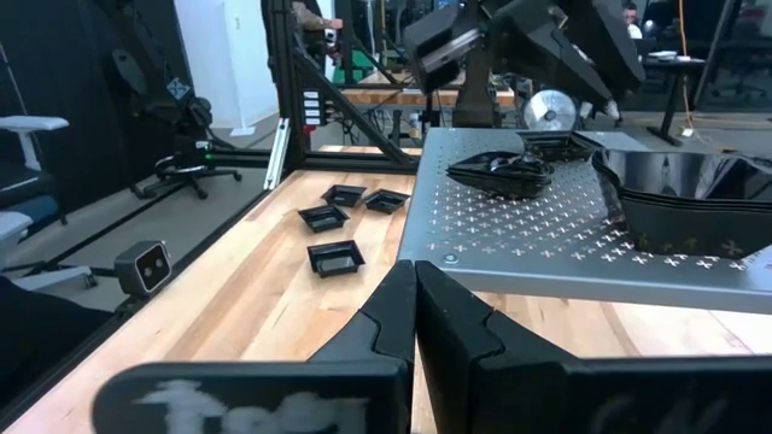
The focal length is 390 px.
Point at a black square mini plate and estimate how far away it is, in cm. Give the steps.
Position in the image: (341, 197)
Endpoints: (325, 194), (360, 197)
Size in the image = √((360 − 325)² + (197 − 194)²) = 35 px
Physical size ≈ 6.1 cm
Depth = focal length × physical size / size in the image = 390 × 6.1 / 35 = 68.0 cm
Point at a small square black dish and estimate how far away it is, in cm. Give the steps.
Position in the image: (335, 258)
Endpoints: (312, 262), (361, 255)
Size in the image = √((361 − 312)² + (262 − 255)²) = 49 px
Physical size ≈ 5.9 cm
Depth = focal length × physical size / size in the image = 390 × 5.9 / 49 = 47.0 cm
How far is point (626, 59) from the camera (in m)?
0.226
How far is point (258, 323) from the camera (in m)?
0.389
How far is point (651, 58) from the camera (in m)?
3.535
